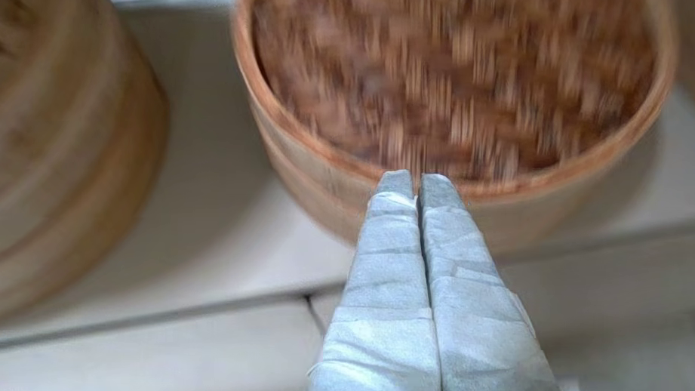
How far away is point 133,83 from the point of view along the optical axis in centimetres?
35.6

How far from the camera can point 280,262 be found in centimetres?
36.1

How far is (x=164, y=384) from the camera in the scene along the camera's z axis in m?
0.389

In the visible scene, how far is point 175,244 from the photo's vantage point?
0.373 m

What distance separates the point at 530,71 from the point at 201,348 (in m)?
0.316

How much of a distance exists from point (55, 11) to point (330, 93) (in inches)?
6.03

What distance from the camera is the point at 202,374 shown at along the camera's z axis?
1.280 feet

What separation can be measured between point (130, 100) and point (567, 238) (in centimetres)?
32.8

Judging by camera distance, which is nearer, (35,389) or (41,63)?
(41,63)

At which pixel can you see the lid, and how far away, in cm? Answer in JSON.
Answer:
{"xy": [453, 56], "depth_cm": 29.0}

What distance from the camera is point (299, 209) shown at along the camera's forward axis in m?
0.377

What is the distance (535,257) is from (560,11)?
7.17 inches

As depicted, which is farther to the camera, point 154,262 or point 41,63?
point 154,262

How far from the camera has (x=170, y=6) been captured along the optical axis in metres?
0.459

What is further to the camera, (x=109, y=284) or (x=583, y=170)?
(x=109, y=284)

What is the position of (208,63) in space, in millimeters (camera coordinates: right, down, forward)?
(-120, -115, 434)

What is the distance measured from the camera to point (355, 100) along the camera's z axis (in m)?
0.288

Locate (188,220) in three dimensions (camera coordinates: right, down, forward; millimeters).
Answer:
(-121, 19, 380)
